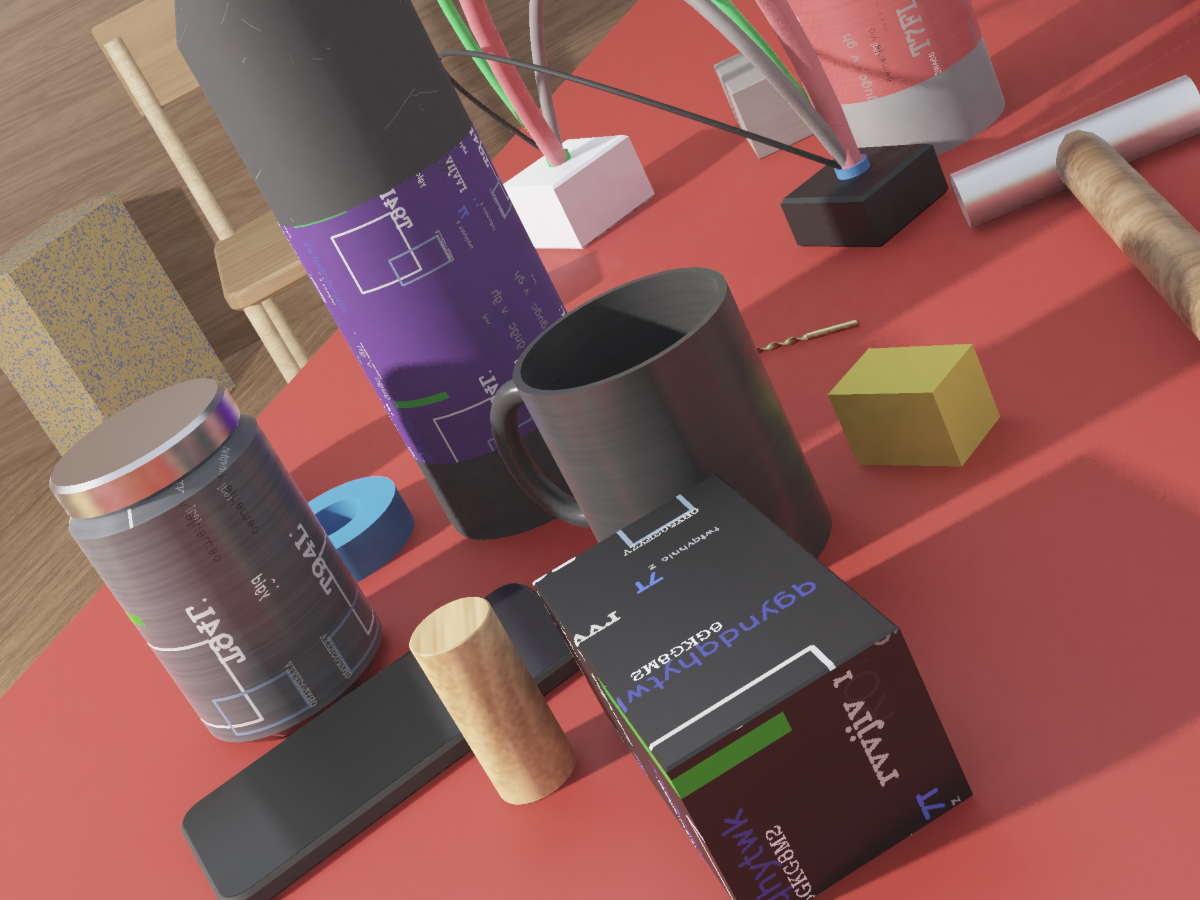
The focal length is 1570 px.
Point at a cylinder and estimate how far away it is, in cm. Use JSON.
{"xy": [493, 700], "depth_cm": 48.2}
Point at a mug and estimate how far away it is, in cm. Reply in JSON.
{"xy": [656, 410], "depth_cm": 50.4}
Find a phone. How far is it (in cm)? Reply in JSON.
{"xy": [350, 765], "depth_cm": 54.9}
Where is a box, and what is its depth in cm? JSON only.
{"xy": [755, 693], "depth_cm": 39.4}
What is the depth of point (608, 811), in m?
0.48
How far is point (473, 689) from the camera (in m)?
0.48
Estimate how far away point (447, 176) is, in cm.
60.5
